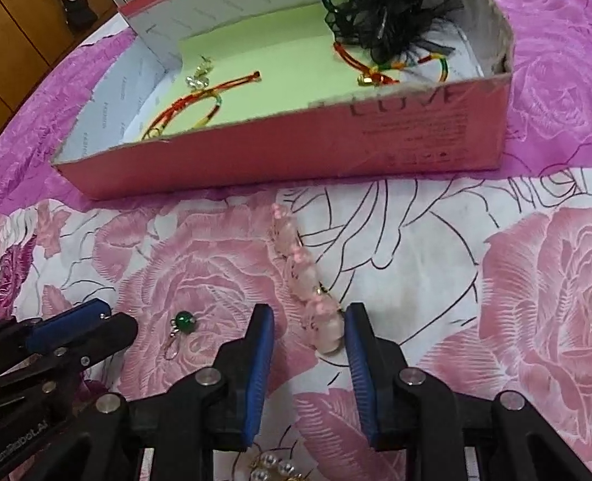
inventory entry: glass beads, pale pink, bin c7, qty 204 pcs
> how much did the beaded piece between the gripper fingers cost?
can't tell from the photo
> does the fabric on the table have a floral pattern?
yes, it does
> Tell me the distance from the viewpoint to pixel 424,447.
2.1 inches
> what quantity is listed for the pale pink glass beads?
204 pcs
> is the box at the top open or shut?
it's open, with some jewelry visible inside.
